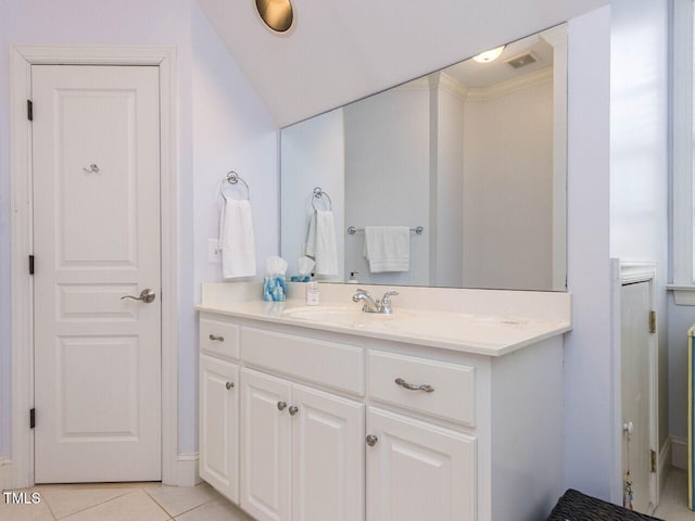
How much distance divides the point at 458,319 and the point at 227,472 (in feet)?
3.76

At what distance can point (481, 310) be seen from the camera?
1.63m

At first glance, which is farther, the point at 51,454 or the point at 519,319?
the point at 51,454

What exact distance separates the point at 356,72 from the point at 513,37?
2.35ft

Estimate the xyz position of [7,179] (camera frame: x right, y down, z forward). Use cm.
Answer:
(-160, -38, 204)

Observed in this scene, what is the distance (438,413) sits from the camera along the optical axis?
1.12 meters

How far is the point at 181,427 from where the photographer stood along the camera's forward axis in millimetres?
2082

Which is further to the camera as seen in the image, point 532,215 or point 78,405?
point 78,405

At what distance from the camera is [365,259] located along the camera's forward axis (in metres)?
2.09

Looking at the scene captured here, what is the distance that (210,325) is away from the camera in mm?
1970

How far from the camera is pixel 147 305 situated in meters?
2.09

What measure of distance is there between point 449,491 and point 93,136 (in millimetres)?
2129

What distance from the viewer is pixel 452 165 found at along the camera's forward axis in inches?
70.3

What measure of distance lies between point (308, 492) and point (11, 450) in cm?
157

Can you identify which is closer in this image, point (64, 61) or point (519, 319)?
point (519, 319)

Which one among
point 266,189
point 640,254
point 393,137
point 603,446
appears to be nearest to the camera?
point 603,446

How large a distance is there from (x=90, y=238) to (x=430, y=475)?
6.06 feet

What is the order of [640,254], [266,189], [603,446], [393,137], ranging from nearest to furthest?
[603,446], [640,254], [393,137], [266,189]

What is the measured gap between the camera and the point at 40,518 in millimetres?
1795

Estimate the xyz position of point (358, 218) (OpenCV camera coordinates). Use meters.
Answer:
(0.06, -0.20, 2.13)

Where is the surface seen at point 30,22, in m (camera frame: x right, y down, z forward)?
(-1.48, -1.12, 2.03)

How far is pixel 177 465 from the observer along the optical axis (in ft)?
6.78

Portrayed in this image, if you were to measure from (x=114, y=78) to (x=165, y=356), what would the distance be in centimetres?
135
